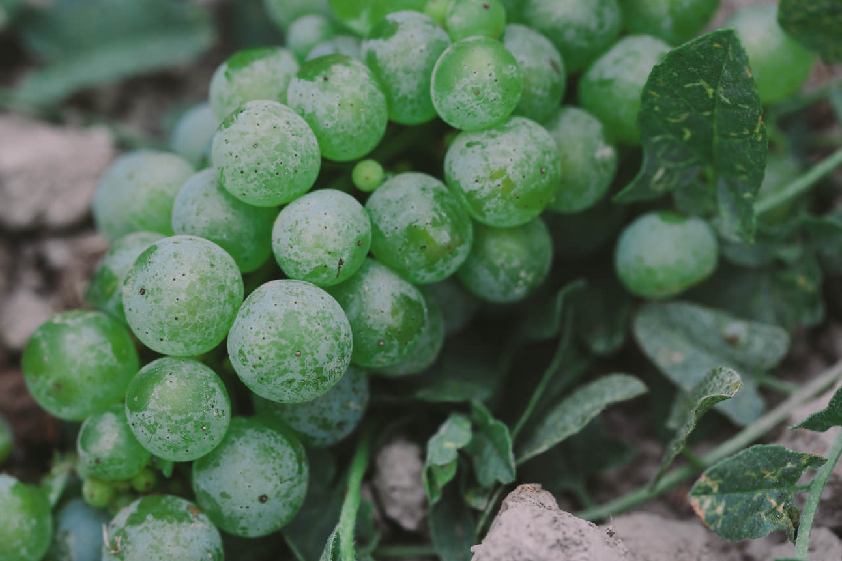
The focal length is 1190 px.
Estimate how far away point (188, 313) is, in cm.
15.2
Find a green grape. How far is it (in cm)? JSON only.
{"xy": [289, 341], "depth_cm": 14.9}
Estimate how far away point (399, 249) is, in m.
0.161
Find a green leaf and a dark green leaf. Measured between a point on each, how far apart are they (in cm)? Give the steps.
Green leaf: pixel (704, 129), depth ≈ 17.2 cm
Dark green leaf: pixel (752, 492), depth ≈ 15.6 cm
Offset across the image ≈ 5.0 cm
Depth offset = 17.2 − 15.6 = 1.6 cm
Distance = √(offset across the image² + depth offset²) = √(5.0² + 1.6²) = 5.2 cm
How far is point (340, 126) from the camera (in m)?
0.161
